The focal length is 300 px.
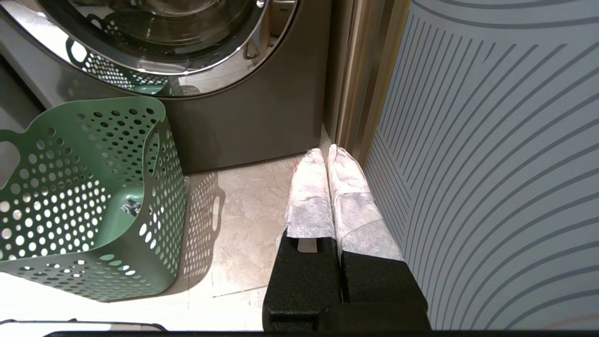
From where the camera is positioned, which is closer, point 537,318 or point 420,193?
point 537,318

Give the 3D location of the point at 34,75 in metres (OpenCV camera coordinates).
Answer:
(-0.546, -0.196, 0.615)

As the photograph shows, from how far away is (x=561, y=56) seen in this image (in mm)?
168

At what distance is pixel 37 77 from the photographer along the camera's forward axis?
61.9 centimetres

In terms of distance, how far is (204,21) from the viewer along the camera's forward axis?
0.592 metres

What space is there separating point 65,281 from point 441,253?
61.3 cm

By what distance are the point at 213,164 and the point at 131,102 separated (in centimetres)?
28.3

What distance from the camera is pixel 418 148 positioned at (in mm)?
327

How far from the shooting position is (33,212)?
598mm

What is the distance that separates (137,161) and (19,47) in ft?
1.081

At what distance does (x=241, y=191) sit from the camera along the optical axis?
2.888 ft

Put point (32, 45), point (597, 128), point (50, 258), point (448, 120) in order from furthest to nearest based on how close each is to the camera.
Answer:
point (32, 45)
point (50, 258)
point (448, 120)
point (597, 128)

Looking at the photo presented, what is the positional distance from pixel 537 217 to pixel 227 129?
70.8 centimetres

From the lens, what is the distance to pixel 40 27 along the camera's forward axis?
21.16 inches

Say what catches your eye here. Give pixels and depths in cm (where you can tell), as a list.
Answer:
- basket (94, 187): 77.2 cm
- striped glass panel (491, 164)

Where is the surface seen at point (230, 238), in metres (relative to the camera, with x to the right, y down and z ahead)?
(-0.180, 0.180, 0.788)

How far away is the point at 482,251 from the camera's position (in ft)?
0.833

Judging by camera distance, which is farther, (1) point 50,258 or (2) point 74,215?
(2) point 74,215
